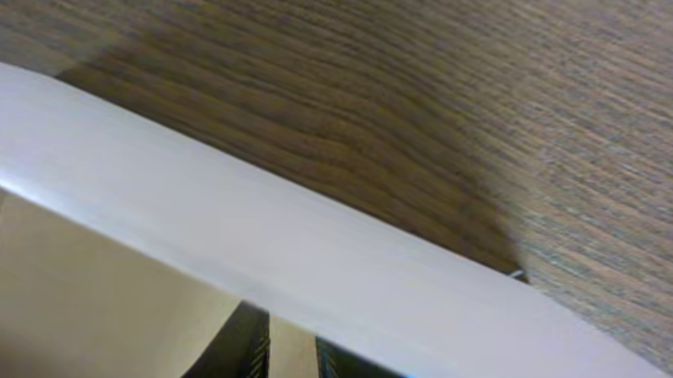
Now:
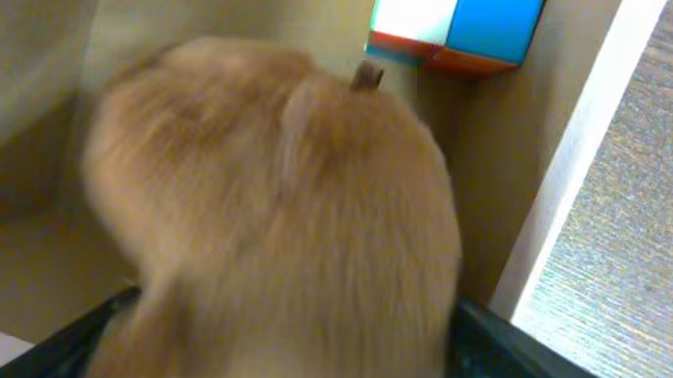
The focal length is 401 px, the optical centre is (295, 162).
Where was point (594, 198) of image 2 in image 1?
out of view
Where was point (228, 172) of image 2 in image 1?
out of view
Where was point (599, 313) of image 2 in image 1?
out of view
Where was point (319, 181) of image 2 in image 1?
out of view
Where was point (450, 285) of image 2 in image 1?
moved
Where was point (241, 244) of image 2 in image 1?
out of view
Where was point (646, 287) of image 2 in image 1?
out of view
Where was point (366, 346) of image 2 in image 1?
out of view
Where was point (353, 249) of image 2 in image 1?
out of view
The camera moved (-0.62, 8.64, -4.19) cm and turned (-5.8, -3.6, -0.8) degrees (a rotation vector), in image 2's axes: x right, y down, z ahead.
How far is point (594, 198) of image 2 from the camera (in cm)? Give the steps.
Same point in image 1: out of view, so can't triangulate
Depth ≈ 17.9 cm
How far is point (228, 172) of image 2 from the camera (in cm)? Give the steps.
Same point in image 1: out of view, so can't triangulate
Depth ≈ 8.0 cm
